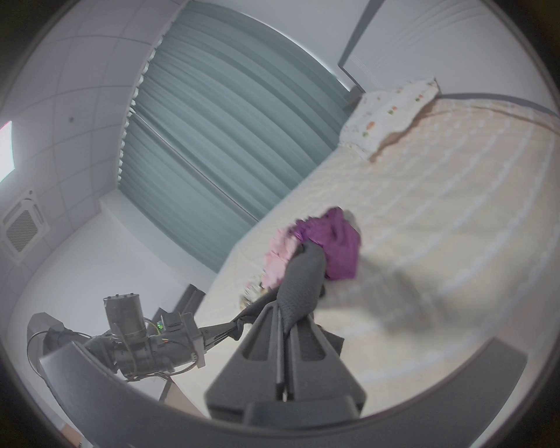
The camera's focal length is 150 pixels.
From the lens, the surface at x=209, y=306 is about 916mm away.
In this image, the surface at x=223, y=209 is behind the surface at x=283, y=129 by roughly 625mm.
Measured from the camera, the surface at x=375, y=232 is 304mm away.
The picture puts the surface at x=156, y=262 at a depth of 2220mm.
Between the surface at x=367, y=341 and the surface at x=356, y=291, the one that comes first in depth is the surface at x=367, y=341.
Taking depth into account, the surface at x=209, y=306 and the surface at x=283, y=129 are 1637mm apart.
